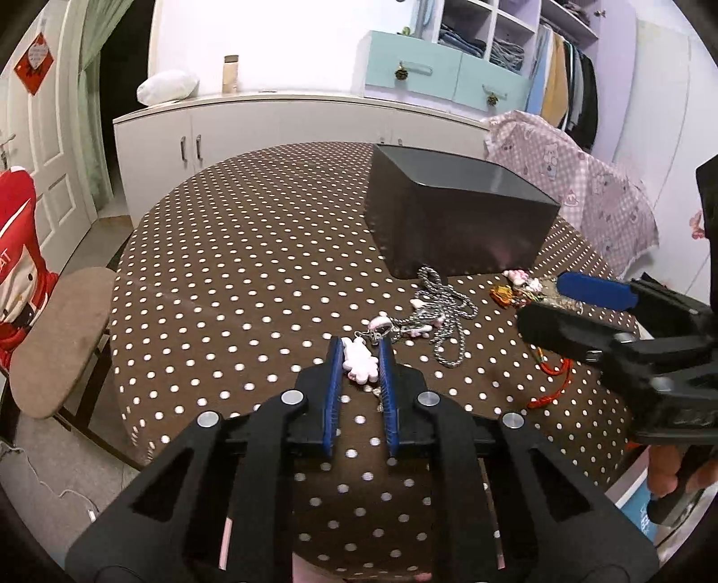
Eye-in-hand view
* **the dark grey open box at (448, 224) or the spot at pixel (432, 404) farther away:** dark grey open box at (448, 224)
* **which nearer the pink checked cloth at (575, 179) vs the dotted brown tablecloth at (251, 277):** dotted brown tablecloth
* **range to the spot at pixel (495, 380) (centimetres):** 13.0
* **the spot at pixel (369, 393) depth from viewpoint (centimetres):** 11.7
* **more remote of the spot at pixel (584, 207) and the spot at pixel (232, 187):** spot at pixel (584, 207)
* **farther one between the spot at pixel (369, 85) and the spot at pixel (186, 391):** spot at pixel (369, 85)
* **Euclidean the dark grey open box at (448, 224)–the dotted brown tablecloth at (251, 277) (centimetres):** 12.6
